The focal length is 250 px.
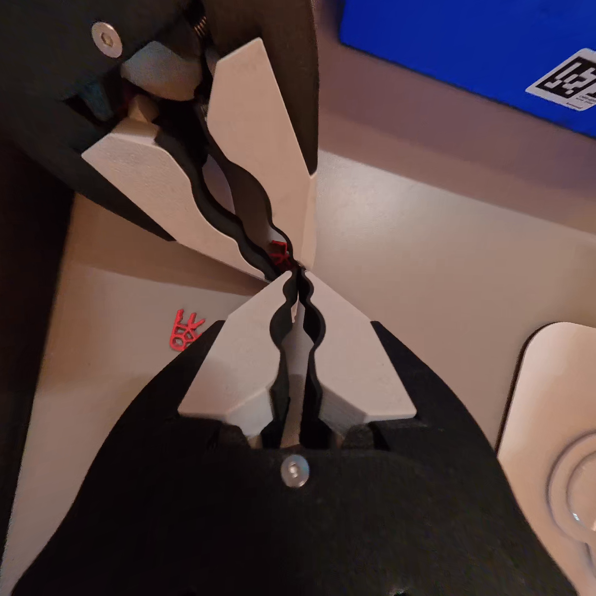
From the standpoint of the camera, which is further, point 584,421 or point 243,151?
point 584,421

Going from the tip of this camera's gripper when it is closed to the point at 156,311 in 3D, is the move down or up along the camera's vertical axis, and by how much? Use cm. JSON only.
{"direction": "down", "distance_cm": 2.3}

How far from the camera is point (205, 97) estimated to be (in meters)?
0.101

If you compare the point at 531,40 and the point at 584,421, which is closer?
the point at 531,40

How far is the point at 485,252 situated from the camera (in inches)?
6.74

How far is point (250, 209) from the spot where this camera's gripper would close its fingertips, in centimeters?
5.0

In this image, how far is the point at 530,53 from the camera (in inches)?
5.03

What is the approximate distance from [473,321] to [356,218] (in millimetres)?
109

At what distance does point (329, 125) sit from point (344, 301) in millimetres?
119

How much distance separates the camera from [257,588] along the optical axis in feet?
0.120

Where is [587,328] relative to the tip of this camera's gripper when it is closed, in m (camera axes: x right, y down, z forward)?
(0.207, 0.037, 0.027)

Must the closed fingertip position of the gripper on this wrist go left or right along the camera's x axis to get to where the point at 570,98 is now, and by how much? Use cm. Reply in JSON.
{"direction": "right", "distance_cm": 15.9}

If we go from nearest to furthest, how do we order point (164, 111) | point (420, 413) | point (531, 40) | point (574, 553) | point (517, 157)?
point (420, 413), point (164, 111), point (531, 40), point (517, 157), point (574, 553)

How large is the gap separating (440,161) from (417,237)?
0.166ft

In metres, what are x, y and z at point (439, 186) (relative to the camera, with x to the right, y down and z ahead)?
(0.093, -0.074, 0.165)

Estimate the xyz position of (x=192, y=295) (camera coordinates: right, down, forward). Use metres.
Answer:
(-0.065, -0.001, 0.154)

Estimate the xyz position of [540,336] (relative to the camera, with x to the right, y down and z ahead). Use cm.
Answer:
(17.0, 2.7, 17.6)

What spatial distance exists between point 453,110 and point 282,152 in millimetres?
148

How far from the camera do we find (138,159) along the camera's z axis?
0.271 ft

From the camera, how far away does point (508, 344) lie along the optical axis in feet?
0.583

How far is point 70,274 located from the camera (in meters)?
0.147

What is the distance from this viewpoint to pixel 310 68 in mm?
70

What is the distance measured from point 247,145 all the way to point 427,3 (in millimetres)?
121

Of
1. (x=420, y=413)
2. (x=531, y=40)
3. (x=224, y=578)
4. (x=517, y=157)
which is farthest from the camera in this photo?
(x=517, y=157)

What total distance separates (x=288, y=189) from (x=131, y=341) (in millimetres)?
132

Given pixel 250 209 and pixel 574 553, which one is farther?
pixel 574 553

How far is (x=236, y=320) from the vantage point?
0.310 feet
